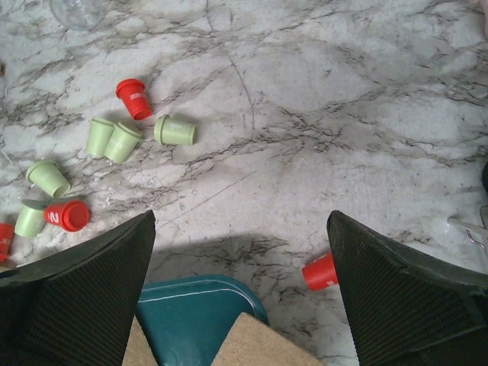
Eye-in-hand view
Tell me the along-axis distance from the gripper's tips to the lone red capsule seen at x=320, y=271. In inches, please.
1.4 in
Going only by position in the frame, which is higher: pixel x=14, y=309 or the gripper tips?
the gripper tips
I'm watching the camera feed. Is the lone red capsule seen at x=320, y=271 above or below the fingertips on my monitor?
below
